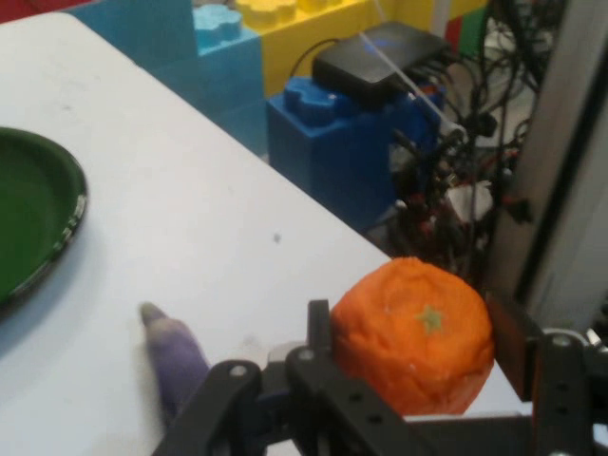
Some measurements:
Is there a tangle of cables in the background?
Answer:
Yes, there is
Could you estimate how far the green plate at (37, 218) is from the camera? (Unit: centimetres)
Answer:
39.4
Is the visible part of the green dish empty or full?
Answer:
Empty
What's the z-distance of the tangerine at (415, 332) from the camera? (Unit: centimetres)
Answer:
15.9
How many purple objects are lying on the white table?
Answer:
There is one purple object on the table.
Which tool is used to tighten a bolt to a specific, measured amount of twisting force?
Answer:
A torque wrench
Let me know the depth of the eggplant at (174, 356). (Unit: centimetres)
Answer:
27.7
